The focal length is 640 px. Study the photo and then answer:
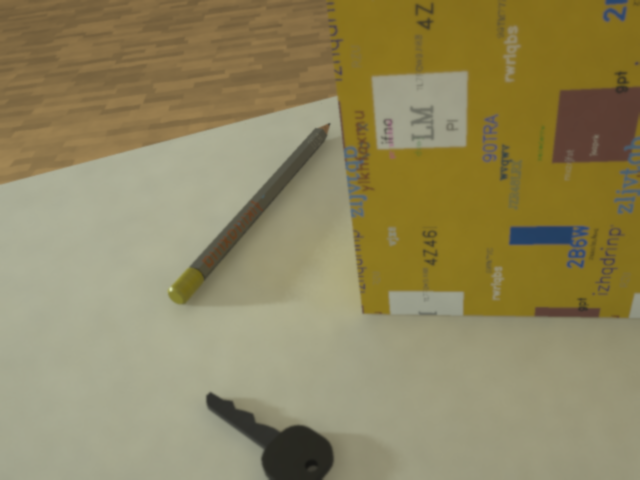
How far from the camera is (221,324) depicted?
0.813ft

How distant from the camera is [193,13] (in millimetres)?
1968

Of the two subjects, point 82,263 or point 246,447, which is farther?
point 82,263

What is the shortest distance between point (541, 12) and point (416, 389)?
0.394ft

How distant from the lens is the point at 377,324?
0.780 feet

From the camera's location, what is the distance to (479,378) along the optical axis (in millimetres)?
213

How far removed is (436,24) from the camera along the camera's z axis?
170 mm

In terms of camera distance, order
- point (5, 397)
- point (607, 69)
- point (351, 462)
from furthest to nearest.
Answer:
1. point (5, 397)
2. point (351, 462)
3. point (607, 69)

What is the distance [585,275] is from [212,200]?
0.178m

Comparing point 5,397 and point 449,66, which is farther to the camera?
point 5,397

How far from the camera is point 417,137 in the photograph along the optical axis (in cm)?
19.2

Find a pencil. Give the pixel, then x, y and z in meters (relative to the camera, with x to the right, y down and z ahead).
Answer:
(245, 219), at (-0.033, -0.009, 0.288)

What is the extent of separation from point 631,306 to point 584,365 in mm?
29

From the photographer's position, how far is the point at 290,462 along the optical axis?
0.632 ft

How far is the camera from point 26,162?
133.0 centimetres

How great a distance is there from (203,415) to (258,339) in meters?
0.036

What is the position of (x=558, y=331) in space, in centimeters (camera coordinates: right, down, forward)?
(8.3, 3.2, 22.4)

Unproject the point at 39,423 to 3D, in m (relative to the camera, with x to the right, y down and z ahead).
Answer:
(-0.096, 0.063, 0.221)
